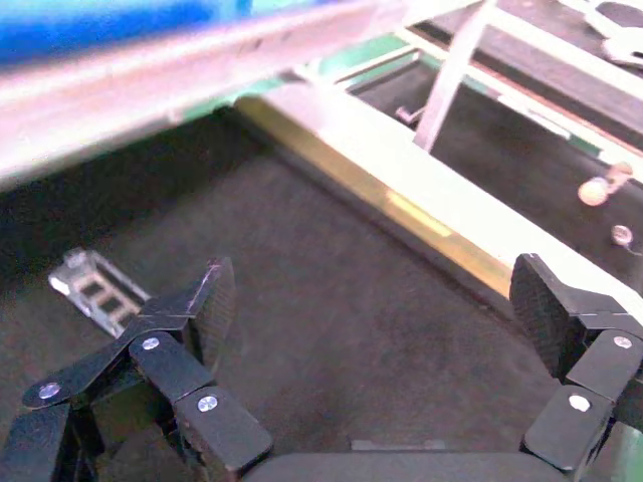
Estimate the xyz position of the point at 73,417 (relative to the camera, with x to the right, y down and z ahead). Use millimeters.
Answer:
(-50, 36, 90)

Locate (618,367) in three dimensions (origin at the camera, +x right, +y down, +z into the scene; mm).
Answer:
(64, 27, 90)

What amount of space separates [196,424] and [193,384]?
0.012 meters

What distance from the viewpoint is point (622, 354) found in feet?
0.307

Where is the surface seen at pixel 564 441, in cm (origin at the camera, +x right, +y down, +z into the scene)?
(4.1, 3.4, 7.1)

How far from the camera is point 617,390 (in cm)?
8.4

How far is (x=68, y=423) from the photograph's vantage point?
86 mm

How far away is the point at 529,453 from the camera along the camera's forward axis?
0.071 metres

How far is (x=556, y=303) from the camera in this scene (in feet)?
0.398

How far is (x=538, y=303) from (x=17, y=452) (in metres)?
0.134

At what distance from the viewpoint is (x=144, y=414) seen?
0.347 feet

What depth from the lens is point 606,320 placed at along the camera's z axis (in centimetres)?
10.9

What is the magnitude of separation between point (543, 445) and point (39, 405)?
0.095 meters

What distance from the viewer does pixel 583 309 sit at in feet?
0.373

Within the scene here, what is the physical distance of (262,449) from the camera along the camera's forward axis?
75 millimetres

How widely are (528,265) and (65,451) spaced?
133mm
